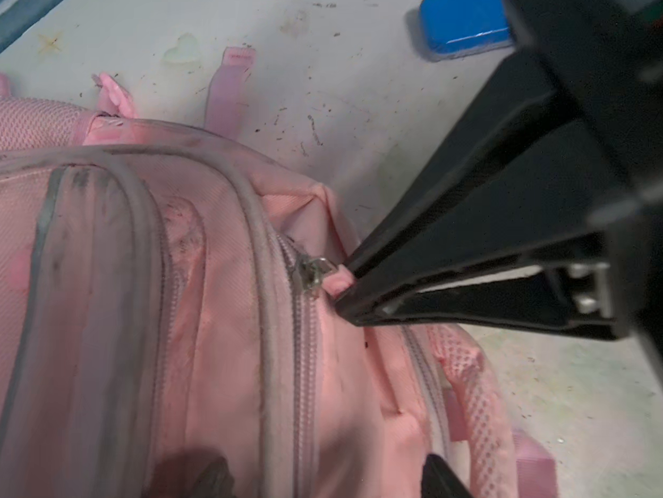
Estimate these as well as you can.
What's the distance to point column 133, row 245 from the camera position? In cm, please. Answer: Depth: 11.6 centimeters.
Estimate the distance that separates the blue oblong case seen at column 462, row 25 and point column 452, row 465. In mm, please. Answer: Roughly 285 millimeters in a straight line.
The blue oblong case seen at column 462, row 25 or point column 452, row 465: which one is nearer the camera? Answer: Point column 452, row 465, by the look of it.
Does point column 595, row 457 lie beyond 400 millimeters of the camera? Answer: no
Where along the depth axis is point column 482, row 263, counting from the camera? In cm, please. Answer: 8.0 centimeters.
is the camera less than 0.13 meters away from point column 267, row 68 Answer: no
